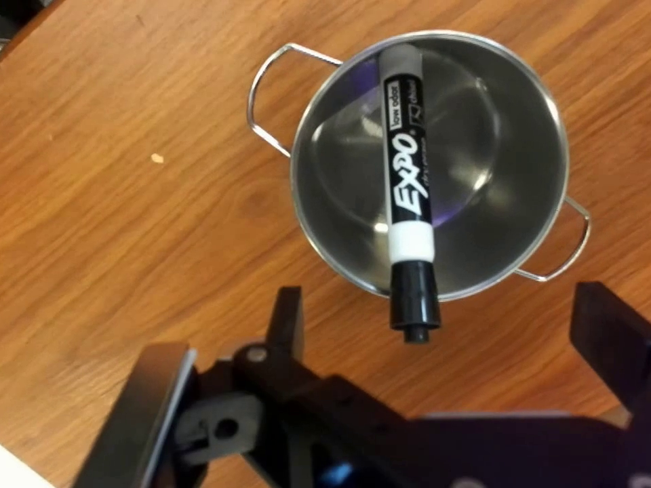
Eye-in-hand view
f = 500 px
Operator: Which one's further back, the spot at pixel [16, 32] or the spot at pixel [404, 314]?
A: the spot at pixel [404, 314]
B: the spot at pixel [16, 32]
Robot: B
Operator: Please estimate how far the spot at pixel [16, 32] lies from the spot at pixel [100, 369].
A: 17.8 cm
B: 26.2 cm
Robot: A
Operator: Need to know the nearer one: the spot at pixel [466, 43] or the spot at pixel [100, 369].
A: the spot at pixel [466, 43]
B: the spot at pixel [100, 369]
Robot: A
Operator: Checking: how far is the spot at pixel [641, 297] from the spot at pixel [342, 283]?
A: 3.9 cm
B: 16.7 cm
C: 34.3 cm
D: 8.1 cm
Robot: B
